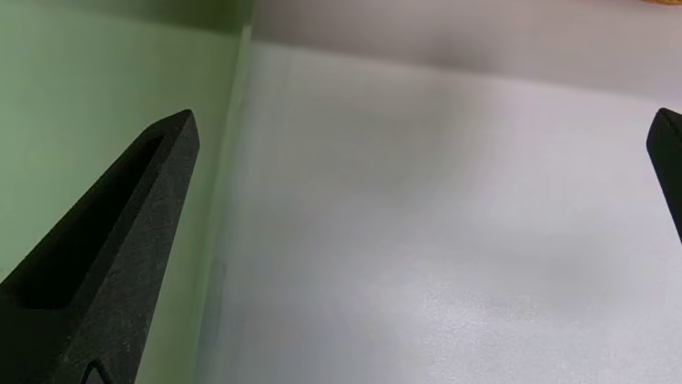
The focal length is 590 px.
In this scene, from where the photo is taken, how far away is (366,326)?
0.225m

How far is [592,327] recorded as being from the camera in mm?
224

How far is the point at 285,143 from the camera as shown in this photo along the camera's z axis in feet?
0.750

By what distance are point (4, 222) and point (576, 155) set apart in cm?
22.0

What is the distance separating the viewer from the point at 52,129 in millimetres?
228

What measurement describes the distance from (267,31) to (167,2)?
0.132 feet

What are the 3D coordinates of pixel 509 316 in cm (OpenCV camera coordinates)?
(6.4, 4.7, 22.4)

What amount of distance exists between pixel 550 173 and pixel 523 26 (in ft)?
0.196

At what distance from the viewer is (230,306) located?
0.226 m

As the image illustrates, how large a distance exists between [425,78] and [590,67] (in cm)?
6.7

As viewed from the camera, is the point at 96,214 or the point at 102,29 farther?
the point at 102,29

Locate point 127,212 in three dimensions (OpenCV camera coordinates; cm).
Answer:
(-3.1, 0.3, 8.8)

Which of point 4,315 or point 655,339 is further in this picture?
point 655,339

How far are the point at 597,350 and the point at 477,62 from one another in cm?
12.0

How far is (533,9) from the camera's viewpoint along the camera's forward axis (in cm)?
23.0

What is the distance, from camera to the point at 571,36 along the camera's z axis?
9.05 inches

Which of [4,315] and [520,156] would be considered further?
[520,156]

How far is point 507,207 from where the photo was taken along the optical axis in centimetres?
22.7

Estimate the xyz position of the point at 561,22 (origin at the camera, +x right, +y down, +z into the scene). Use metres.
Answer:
(0.089, -0.068, 0.230)

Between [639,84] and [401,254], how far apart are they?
0.386ft

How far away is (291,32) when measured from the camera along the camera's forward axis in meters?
0.231
